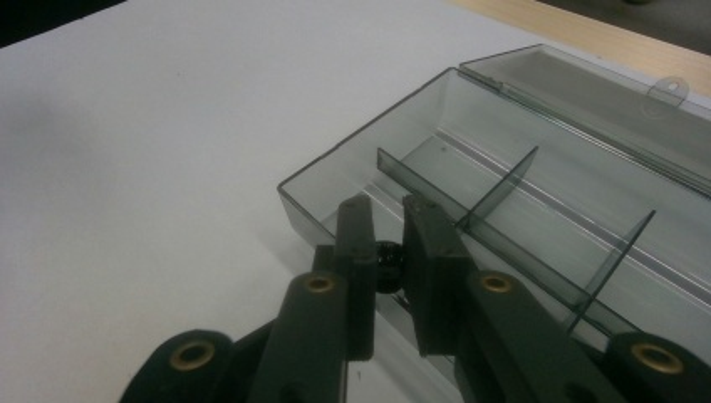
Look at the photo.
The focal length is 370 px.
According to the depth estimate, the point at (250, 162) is 0.230 m from the camera.
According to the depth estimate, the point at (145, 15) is 0.351 m from the camera.
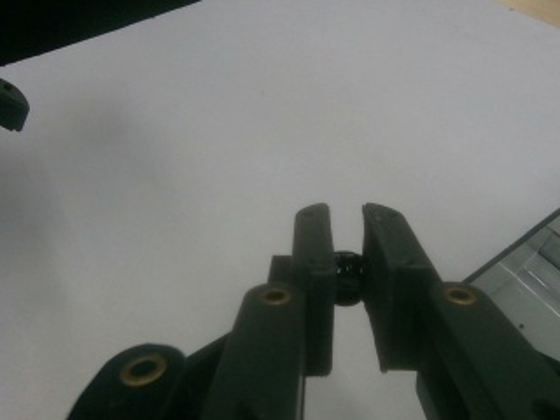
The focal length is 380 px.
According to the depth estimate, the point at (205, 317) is 0.173 m from the camera.
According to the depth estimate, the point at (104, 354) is 0.168 m from the camera.
